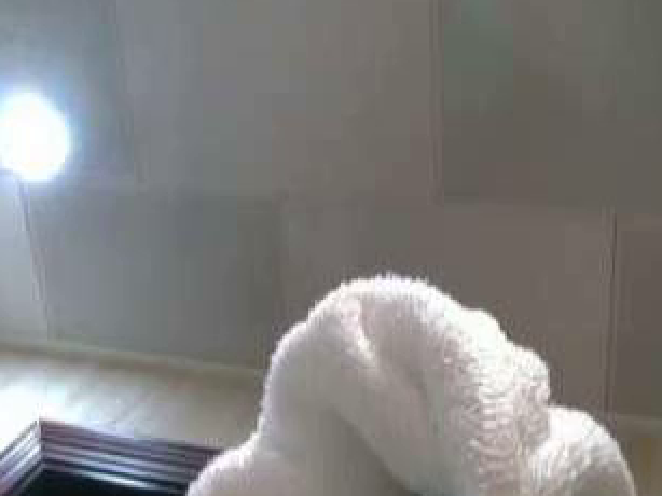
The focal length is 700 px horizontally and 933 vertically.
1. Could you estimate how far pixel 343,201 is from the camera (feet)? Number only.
4.3
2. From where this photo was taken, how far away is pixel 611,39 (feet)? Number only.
3.4
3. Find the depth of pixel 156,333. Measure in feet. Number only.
5.2
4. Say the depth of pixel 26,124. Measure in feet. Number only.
5.1
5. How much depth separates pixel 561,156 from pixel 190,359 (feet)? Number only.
1.4
